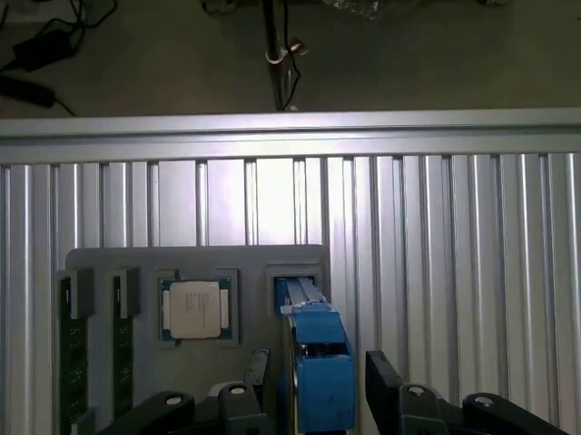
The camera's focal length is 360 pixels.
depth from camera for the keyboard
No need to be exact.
I can't find the keyboard in this picture.
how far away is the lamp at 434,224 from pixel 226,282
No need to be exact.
There isn't a lamp in this view.
